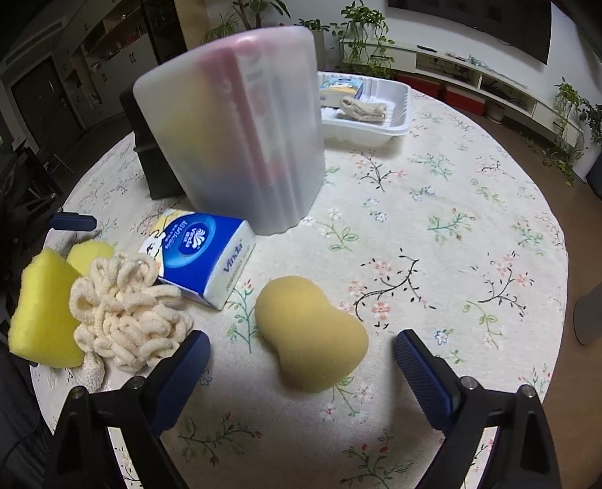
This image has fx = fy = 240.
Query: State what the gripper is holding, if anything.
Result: Nothing; its jaws are open.
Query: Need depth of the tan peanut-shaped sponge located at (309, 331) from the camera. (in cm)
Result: Around 9.2 centimetres
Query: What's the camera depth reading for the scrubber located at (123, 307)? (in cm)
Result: Around 9.8 centimetres
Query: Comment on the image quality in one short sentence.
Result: The picture is fairly clear and evenly lit, with wide-angle distortion and darker corners.
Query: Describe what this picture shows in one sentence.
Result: A gripper is poised over a round table with a floral cloth, on which sit a tan peanut-shaped sponge, a blue and white tissue pack, a cream looped bundle, yellow sponges, a translucent plastic container and a white tray.
